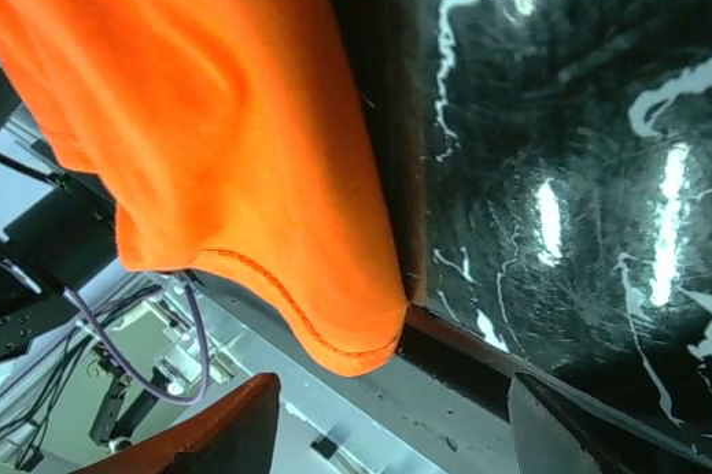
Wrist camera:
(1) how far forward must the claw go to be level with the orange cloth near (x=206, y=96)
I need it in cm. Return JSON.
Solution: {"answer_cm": 2.0}
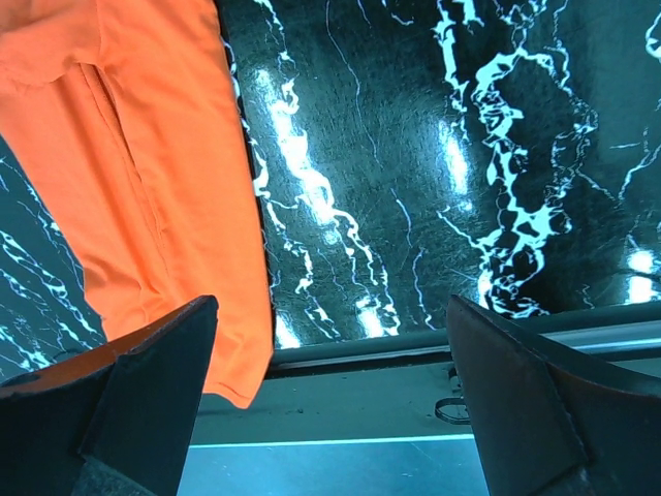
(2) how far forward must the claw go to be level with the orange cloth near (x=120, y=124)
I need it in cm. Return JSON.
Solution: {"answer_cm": 19.5}
